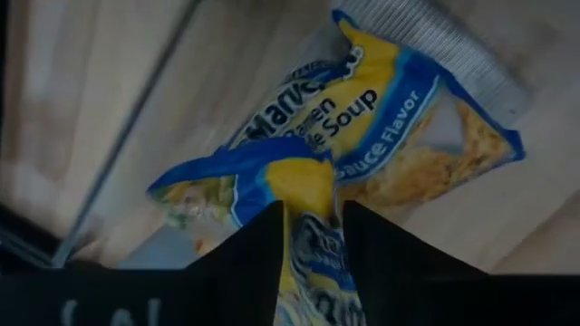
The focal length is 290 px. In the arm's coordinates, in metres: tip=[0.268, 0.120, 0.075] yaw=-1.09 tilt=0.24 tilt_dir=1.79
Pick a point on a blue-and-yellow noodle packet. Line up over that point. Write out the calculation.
Blue-and-yellow noodle packet: pixel (312, 230)
Where the gripper would land: (319, 216)
Gap right in the picture ≈ -0.001 m
Gap up in the picture ≈ -0.003 m
Picture right, in the arm's axes = (cos(yaw), sin(yaw)) = (cos(-1.09), sin(-1.09)) = (0.462, -0.887)
Picture up, in the arm's axes = (-sin(yaw), cos(yaw)) = (0.887, 0.462)
Move = gap right * picture right + gap up * picture up = -0.001 * (0.462, -0.887) + (-0.003) * (0.887, 0.462) = (-0.003, 0.000) m
New position = tip + move = (0.268, 0.120) + (-0.003, 0.000) = (0.265, 0.120) m
Distance to move = sqrt((-0.003)^2 + 0.000^2) = 0.003 m
Lined up already (within 0.02 m)? 0.003 < 0.02, so yes
